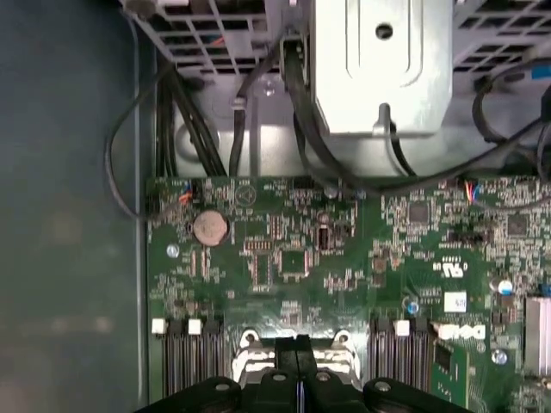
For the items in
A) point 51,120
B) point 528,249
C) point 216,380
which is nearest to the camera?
point 216,380

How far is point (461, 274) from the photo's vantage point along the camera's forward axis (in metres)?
0.201

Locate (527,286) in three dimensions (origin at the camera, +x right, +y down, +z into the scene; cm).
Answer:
(15.0, 4.5, 20.0)

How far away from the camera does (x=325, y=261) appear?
0.203 metres

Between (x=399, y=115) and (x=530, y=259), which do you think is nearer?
(x=399, y=115)

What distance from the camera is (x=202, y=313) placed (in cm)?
20.6

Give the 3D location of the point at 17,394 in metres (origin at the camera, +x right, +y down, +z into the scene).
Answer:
(-0.082, 0.059, 0.109)

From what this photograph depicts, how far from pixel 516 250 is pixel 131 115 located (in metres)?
0.236

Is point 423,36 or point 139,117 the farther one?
point 139,117

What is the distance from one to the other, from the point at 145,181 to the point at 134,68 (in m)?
0.064

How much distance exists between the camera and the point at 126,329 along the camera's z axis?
18.5cm

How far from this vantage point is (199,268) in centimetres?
20.5

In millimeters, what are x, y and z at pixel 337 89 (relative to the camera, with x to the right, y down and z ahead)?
(23, -43, 120)

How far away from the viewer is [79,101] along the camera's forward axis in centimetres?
14.3

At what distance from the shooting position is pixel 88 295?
0.149m

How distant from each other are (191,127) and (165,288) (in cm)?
10.0

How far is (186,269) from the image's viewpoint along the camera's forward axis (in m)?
0.206

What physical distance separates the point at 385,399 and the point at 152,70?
8.02 inches

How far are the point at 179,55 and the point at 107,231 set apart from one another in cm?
9.9

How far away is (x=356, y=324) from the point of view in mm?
203

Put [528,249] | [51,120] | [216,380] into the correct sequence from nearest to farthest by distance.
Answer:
[216,380] → [51,120] → [528,249]

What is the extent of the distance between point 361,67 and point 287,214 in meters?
0.102

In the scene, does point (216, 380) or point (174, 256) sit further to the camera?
point (174, 256)
